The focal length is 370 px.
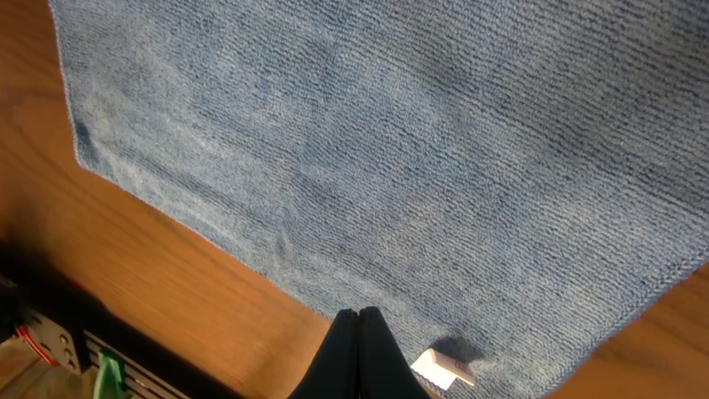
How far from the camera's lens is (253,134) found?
17.7 centimetres

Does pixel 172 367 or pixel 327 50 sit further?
pixel 172 367

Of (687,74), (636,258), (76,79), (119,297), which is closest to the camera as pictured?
(687,74)

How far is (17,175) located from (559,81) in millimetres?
372

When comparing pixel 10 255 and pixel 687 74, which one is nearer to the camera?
pixel 687 74

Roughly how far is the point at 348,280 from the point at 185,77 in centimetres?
13.0

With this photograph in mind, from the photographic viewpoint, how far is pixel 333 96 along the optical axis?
15.3 centimetres

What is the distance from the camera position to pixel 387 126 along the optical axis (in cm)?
14.9

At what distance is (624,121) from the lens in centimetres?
11.7

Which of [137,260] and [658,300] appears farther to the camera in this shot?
[137,260]

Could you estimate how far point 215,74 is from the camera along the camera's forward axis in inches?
6.75

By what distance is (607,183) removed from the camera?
0.415 ft

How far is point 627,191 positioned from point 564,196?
19mm

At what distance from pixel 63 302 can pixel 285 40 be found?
1.109 ft

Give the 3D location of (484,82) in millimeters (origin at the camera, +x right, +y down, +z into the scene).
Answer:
(45, -40, 129)

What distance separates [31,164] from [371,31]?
28.4 cm

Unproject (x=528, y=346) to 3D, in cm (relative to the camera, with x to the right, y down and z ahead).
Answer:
(7.9, 6.7, 16.7)

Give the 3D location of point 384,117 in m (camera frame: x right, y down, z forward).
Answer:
(0.012, -0.033, 0.148)

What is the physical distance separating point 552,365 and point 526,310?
0.101 ft

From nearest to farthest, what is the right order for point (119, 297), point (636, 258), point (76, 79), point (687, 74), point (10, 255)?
point (687, 74), point (636, 258), point (76, 79), point (119, 297), point (10, 255)

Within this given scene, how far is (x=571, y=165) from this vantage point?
129mm

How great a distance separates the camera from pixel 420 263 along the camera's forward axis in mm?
171

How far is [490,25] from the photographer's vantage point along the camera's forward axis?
120 millimetres
